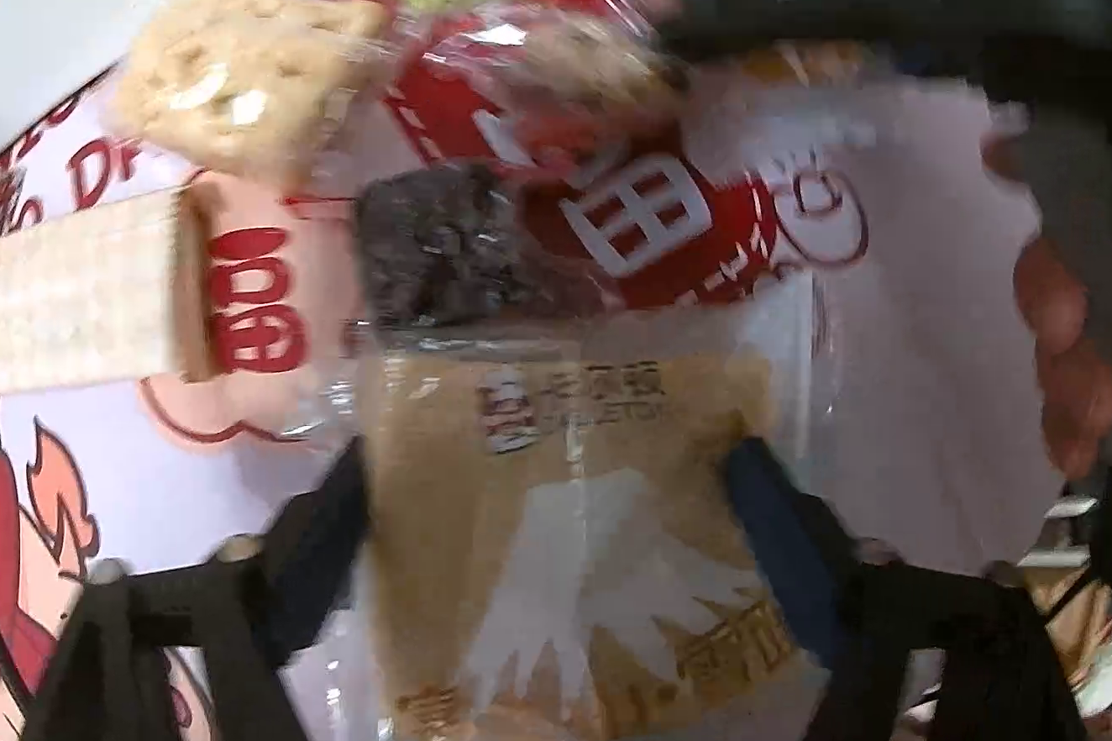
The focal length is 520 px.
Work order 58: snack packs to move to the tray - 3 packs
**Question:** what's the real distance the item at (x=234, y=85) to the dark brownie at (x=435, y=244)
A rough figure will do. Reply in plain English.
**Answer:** ~7 cm

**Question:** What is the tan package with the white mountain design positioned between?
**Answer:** It is between the two jaws of the gripper.

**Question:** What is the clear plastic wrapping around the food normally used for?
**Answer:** It is used to keep the food clean and fresh.

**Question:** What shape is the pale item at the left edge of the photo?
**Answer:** A rectangular block

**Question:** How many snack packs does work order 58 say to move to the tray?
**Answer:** 3 packs

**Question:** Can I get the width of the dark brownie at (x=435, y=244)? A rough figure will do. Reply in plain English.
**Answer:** My estimate is 4 cm.

